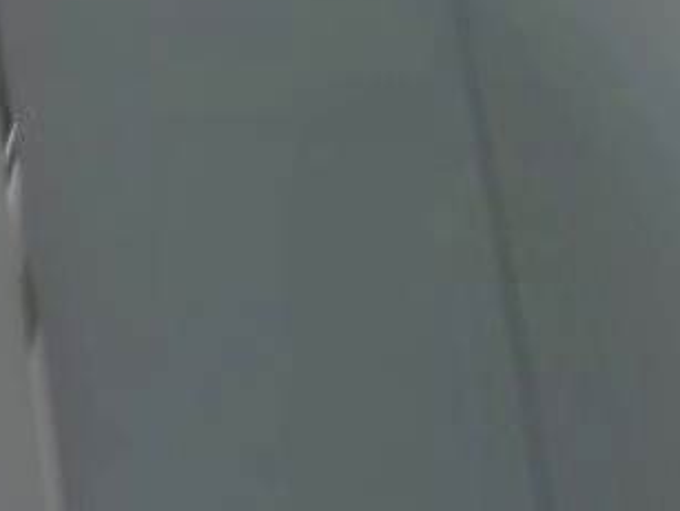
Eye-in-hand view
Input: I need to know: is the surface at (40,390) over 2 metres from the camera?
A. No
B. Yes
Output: A.
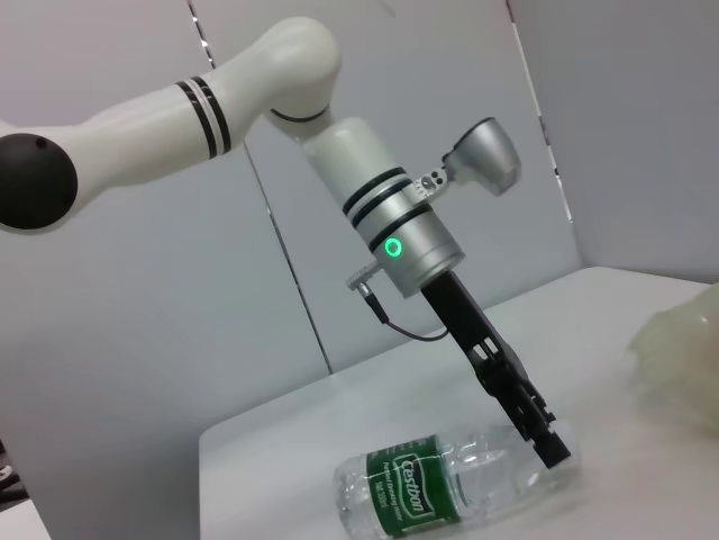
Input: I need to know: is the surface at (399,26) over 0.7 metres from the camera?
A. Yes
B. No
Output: A.
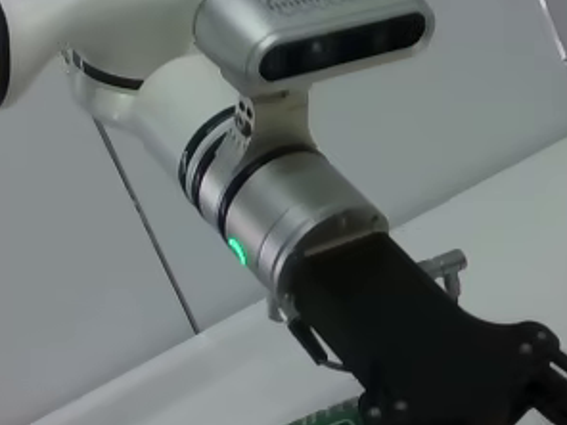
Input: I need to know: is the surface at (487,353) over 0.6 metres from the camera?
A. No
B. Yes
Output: A.
